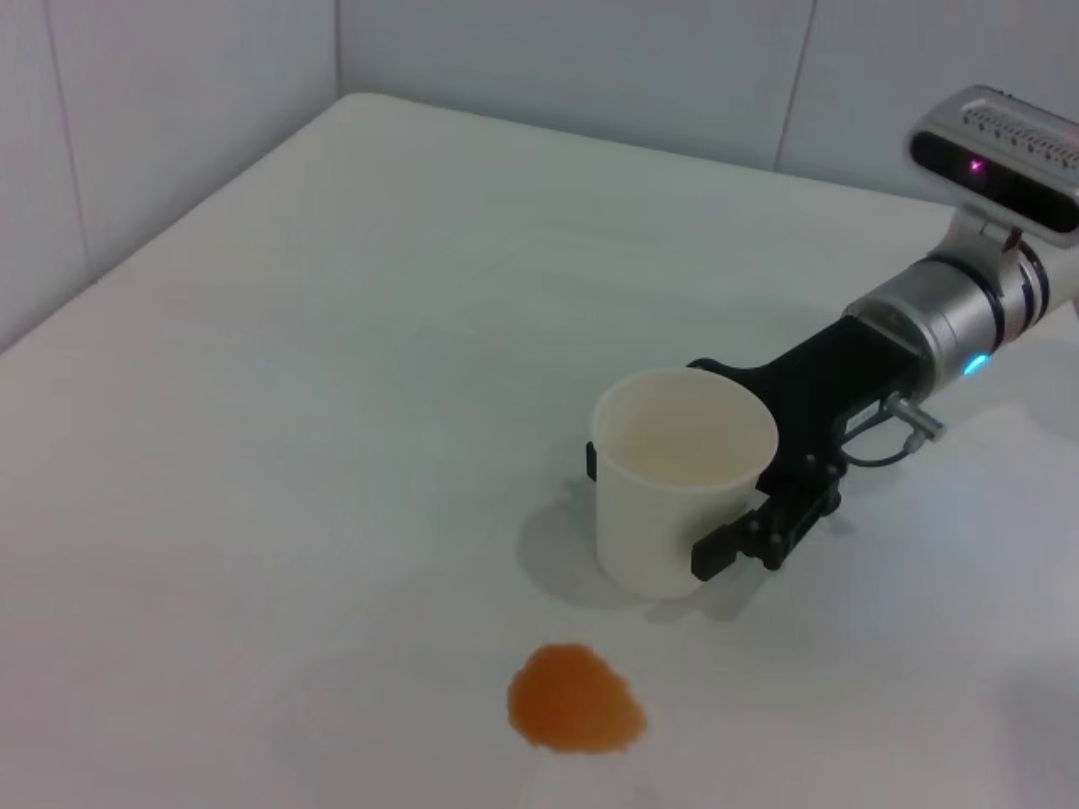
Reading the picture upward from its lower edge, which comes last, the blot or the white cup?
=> the white cup
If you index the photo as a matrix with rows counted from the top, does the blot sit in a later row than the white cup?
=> yes
